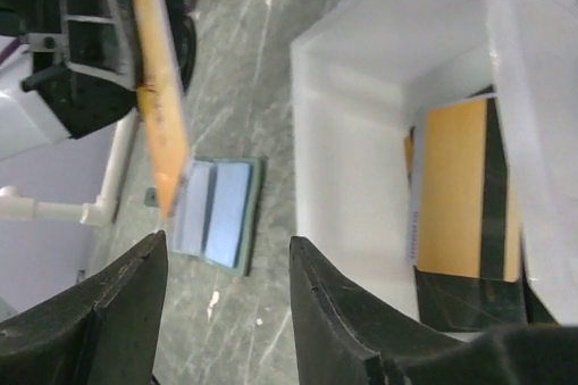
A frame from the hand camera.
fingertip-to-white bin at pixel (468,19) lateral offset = right: 112 mm
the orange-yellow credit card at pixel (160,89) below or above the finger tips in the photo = above
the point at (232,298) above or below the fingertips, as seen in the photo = below
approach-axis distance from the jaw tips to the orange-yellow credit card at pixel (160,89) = 54 mm
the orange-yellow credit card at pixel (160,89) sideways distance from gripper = left: 24 mm
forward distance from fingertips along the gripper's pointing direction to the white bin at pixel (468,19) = 129 mm
